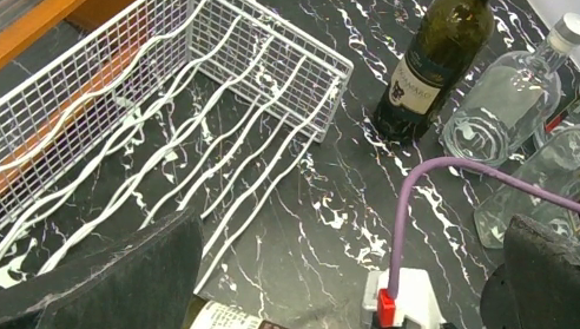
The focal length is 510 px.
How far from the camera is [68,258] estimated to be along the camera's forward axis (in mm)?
511

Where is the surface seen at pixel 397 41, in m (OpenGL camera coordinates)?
(0.164, 0.185, -0.753)

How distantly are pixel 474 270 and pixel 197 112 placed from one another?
0.376m

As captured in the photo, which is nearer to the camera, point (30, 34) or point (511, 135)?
point (30, 34)

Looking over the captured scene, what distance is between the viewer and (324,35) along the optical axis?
72.9cm

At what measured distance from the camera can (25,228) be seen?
1.691 feet

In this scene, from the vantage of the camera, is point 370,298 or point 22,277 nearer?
point 370,298

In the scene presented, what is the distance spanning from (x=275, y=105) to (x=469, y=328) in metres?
0.348

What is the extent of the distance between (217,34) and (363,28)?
226 millimetres

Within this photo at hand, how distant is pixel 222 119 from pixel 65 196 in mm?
186

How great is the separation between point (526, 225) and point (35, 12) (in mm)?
450

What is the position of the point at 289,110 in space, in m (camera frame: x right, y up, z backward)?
(0.001, 0.068, -0.639)

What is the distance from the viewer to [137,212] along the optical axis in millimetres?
545

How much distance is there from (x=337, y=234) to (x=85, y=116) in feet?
0.984

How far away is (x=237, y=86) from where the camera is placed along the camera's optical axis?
0.653 metres

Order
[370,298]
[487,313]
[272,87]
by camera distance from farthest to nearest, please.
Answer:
[272,87] > [370,298] > [487,313]

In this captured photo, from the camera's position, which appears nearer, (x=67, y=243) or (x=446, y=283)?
(x=67, y=243)

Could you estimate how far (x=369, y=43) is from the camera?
73.9cm

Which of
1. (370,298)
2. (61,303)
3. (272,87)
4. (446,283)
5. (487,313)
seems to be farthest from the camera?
(272,87)

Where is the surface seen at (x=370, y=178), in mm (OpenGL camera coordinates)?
(100, -17, -618)

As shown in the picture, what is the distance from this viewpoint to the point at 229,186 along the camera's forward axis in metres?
0.576

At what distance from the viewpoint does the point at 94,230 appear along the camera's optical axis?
0.528m

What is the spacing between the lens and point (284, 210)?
22.64 inches
